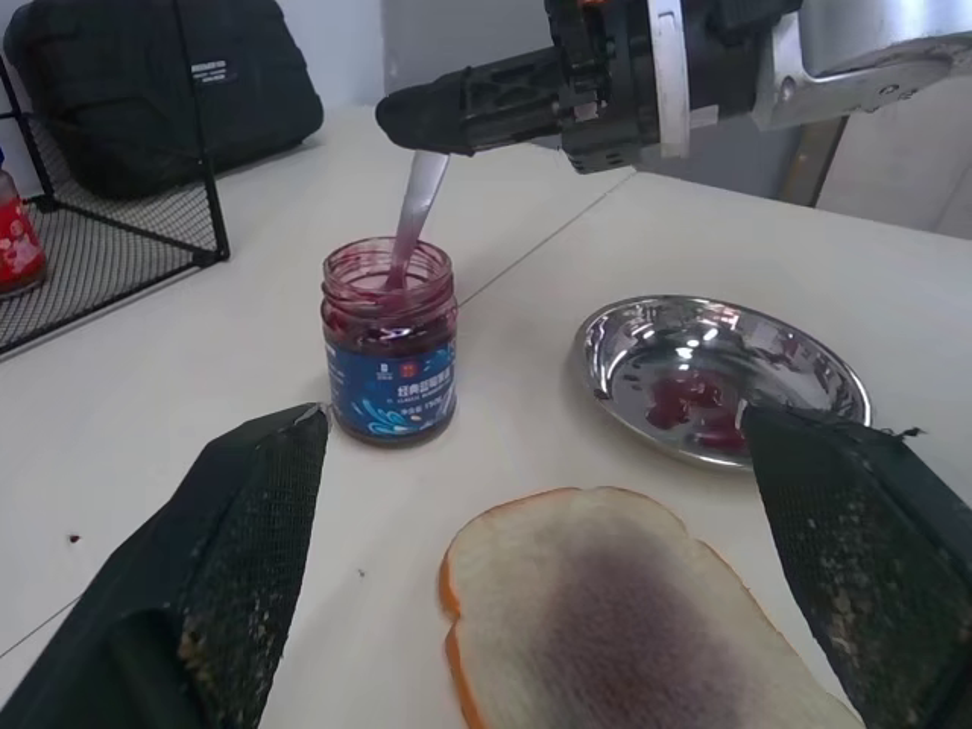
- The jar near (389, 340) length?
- I make the jar near (389, 340) about 88 millimeters.
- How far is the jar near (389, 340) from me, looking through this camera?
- Its depth is about 231 millimeters.
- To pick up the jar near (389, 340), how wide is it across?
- Probably around 52 millimeters.
